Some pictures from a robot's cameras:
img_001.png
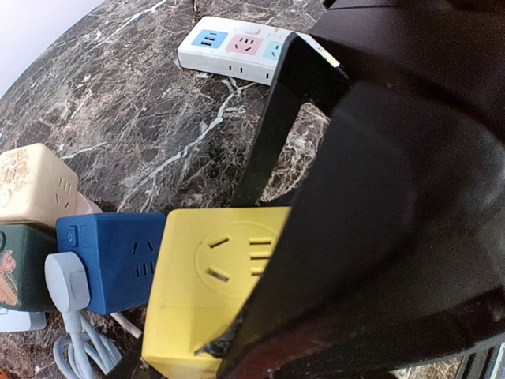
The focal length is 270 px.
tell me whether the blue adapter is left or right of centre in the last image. left
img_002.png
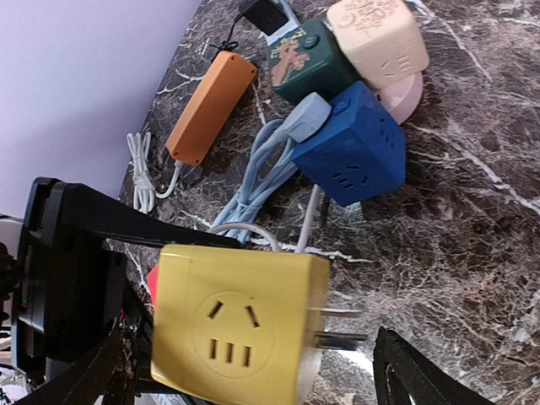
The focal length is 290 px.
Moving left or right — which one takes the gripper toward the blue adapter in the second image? right
